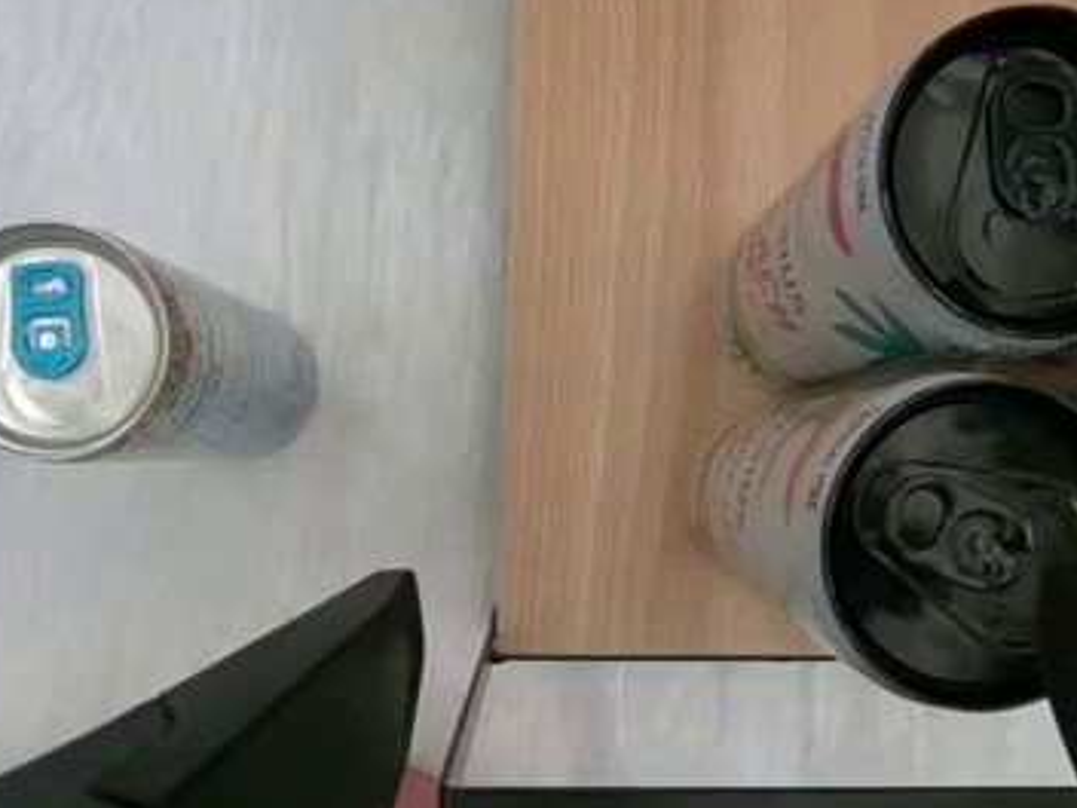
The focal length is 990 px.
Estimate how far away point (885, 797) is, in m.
0.180
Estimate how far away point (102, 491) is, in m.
0.341
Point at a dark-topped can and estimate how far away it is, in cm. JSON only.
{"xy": [977, 231], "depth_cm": 16.1}
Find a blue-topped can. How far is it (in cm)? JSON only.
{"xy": [99, 359], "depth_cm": 21.2}
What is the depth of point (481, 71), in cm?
35.0
